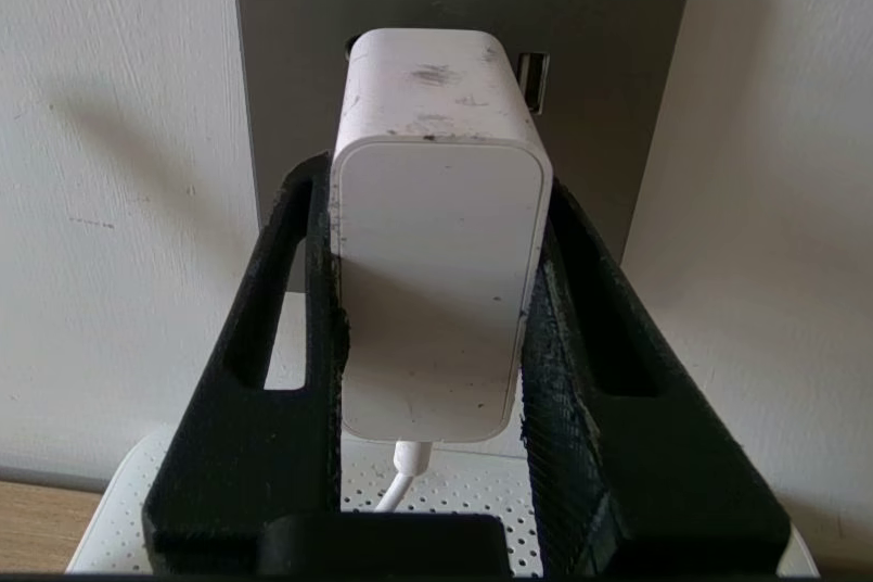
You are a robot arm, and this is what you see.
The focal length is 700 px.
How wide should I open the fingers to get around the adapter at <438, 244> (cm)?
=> From the image, the width of the adapter at <438, 244> is estimated at 3.0 cm.
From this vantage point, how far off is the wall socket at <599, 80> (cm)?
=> In this image, the depth of the wall socket at <599, 80> is roughly 13.2 cm.
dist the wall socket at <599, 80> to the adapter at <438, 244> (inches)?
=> The wall socket at <599, 80> and the adapter at <438, 244> sit about 2.1 in from each other.
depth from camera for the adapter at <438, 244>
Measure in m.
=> In camera coordinates, the adapter at <438, 244> has a depth of 0.102 m.
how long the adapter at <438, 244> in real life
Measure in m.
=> The real-world length of the adapter at <438, 244> comes to approximately 0.071 m.
